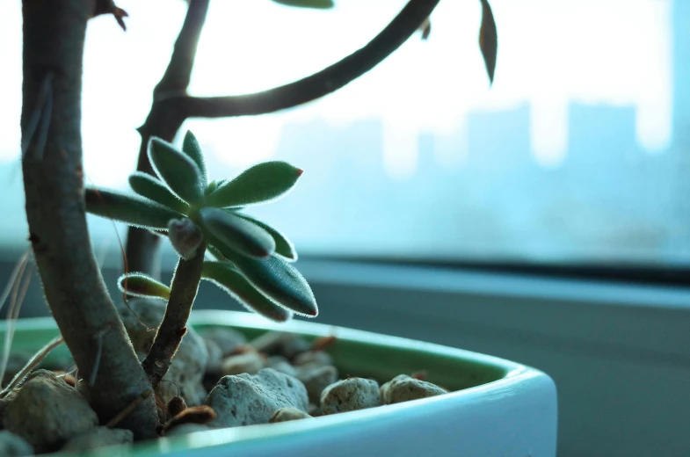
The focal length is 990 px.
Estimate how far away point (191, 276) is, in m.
0.228
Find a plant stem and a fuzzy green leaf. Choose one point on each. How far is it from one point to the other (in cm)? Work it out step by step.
Plant stem: pixel (175, 317), depth ~ 23.3 cm
Fuzzy green leaf: pixel (275, 280), depth ~ 21.8 cm
Difference across the image ~ 2.6 cm
Depth difference = 23.3 - 21.8 = 1.5 cm
Distance = sqrt(difference across the image**2 + depth difference**2) = sqrt(2.6**2 + 1.5**2) = 3.0 cm
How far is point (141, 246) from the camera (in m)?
0.306
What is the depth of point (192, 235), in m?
0.211
